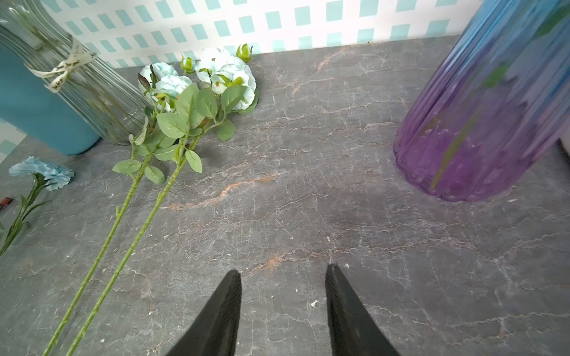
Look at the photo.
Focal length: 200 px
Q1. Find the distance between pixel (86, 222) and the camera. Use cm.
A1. 31.5

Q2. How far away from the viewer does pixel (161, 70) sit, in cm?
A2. 36.7

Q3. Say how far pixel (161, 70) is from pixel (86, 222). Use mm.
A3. 268

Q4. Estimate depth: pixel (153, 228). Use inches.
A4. 11.1

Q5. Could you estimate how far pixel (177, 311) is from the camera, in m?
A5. 0.222

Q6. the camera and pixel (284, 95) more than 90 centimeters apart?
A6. No.

